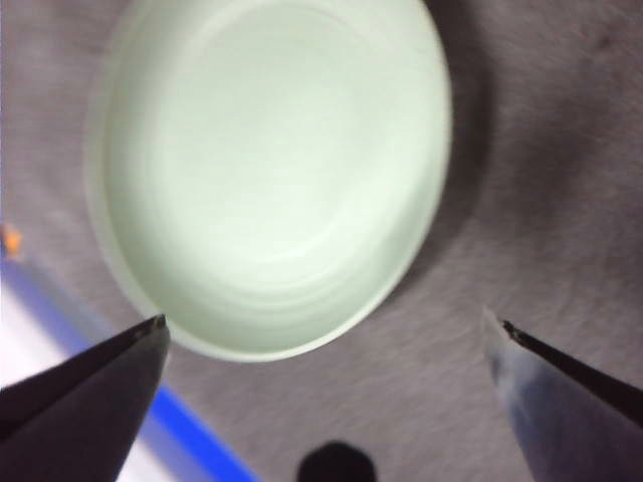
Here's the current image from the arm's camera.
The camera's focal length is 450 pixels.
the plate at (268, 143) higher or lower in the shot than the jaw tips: higher
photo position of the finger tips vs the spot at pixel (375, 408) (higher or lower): higher
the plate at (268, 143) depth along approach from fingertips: 11.0 cm
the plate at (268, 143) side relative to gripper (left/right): left
